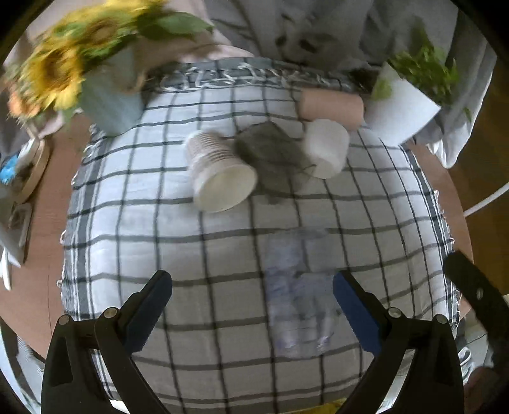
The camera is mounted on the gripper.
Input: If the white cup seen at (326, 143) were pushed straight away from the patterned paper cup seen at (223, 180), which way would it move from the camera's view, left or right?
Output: Right.
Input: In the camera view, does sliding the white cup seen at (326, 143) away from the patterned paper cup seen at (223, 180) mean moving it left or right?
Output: Right.
